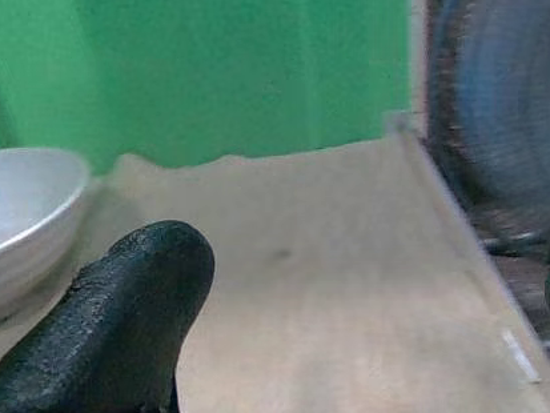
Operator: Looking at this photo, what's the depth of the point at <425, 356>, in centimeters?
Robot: 24.1
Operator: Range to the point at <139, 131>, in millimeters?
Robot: 453
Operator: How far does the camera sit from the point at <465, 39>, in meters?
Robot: 0.537
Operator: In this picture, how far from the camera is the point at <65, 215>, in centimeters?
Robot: 28.2
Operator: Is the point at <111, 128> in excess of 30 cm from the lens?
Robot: Yes
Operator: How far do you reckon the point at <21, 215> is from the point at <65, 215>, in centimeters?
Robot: 10.0
